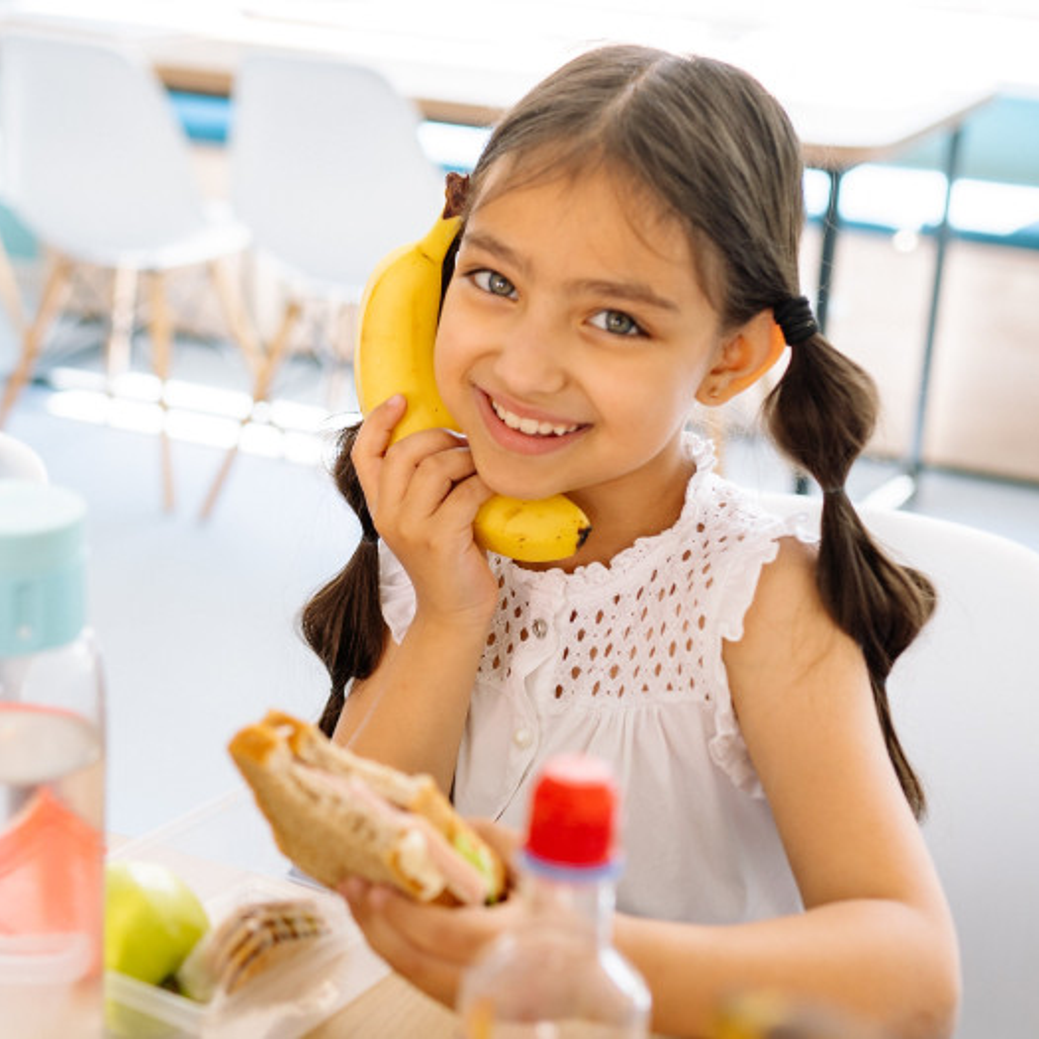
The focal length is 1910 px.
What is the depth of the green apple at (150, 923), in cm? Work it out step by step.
Opposite edges: (153, 863), (153, 985)
Real size ≈ 5.2 cm
Apparent size = 985 − 863 = 122 px
Depth = focal length × real size / apparent size = 1910 × 5.2 / 122 = 81.4 cm
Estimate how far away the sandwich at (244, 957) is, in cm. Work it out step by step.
Opposite edges: (177, 988), (317, 903)
Real size ≈ 7.0 cm
Apparent size = √((317 − 177)² + (988 − 903)²) = 164 px
Depth = focal length × real size / apparent size = 1910 × 7.0 / 164 = 81.5 cm
